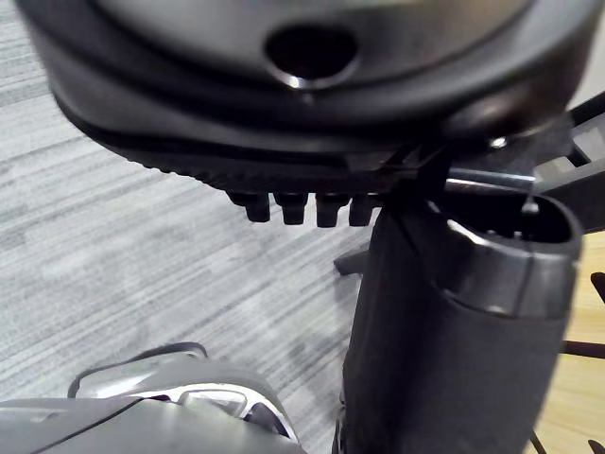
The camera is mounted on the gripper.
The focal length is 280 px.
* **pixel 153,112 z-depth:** 48 mm
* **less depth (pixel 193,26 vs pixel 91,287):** pixel 193,26
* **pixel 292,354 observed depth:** 583 mm
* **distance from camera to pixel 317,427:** 573 mm
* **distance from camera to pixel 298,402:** 570 mm
